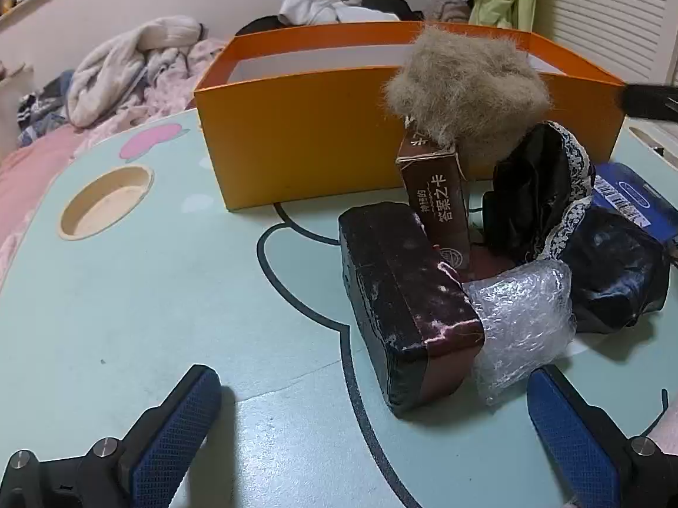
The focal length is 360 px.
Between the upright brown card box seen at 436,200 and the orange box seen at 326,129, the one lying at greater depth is the orange box.
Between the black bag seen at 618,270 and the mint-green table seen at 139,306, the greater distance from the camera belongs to the mint-green table.
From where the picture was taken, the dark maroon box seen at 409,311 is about 8.9cm away.
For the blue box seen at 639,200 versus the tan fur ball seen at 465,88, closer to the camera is the tan fur ball.
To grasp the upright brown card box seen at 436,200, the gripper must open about 2.0cm.
